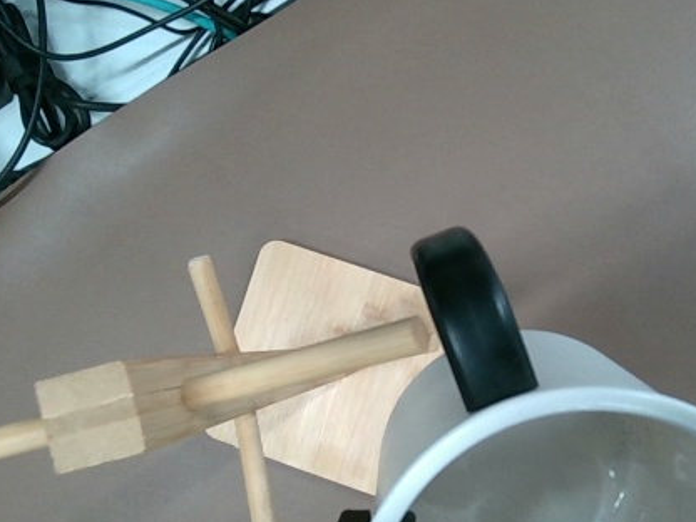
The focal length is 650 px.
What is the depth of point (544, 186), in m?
0.503
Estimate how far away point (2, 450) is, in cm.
16.2
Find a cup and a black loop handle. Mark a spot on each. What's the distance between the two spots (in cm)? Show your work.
Cup: pixel (562, 484), depth ≈ 21.4 cm
Black loop handle: pixel (465, 296), depth ≈ 13.2 cm
Difference across the image ≈ 7.0 cm
Depth difference = 21.4 − 13.2 = 8.2 cm
Total distance = √(difference across the image² + depth difference²) = √(7.0² + 8.2²) = 10.8 cm
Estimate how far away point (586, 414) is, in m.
0.205
